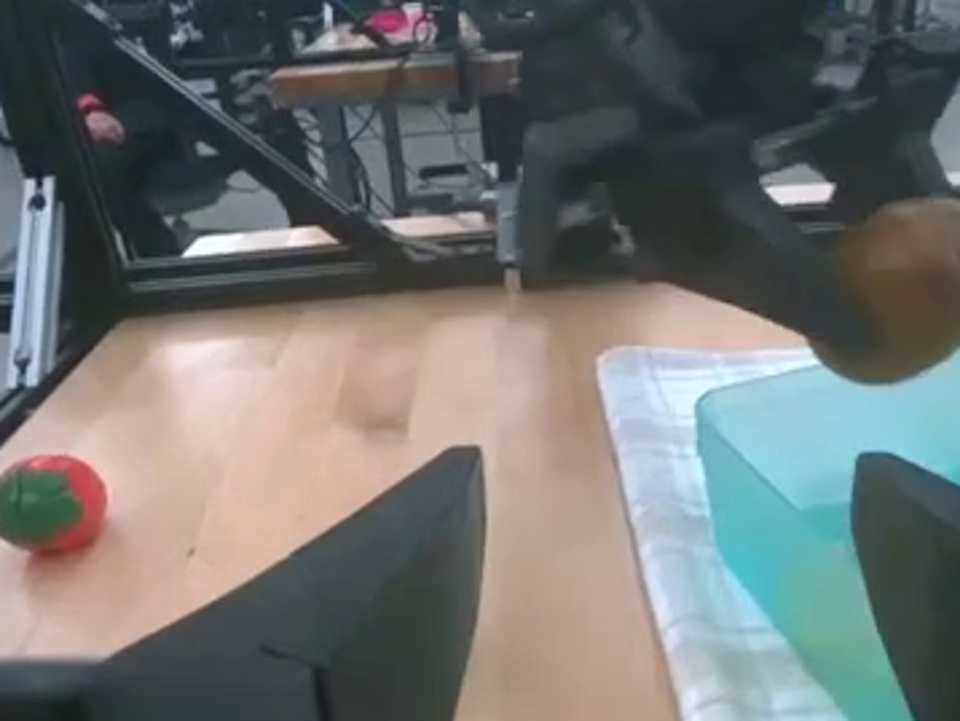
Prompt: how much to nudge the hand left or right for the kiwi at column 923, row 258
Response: Estimate: 8.4 centimetres right.

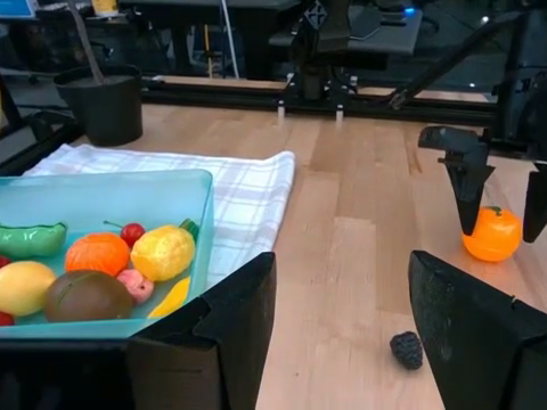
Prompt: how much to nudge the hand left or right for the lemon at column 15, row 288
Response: Estimate: 23.5 centimetres left.

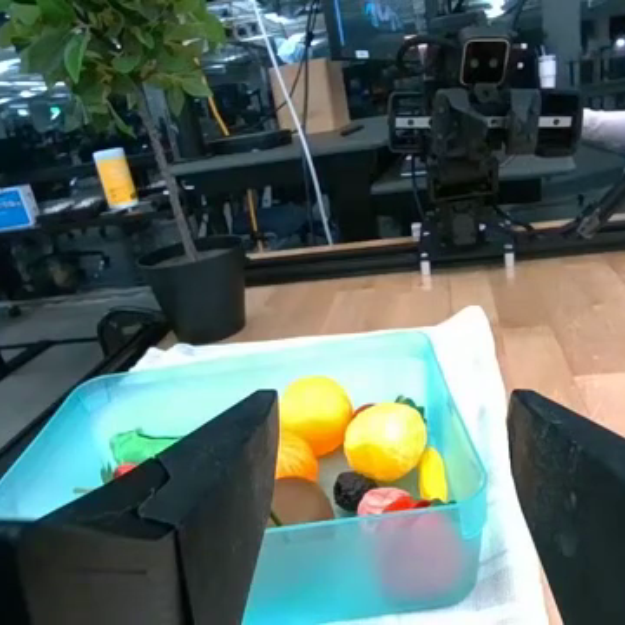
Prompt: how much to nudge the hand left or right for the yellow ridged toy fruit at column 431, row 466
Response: Estimate: 3.8 centimetres right.

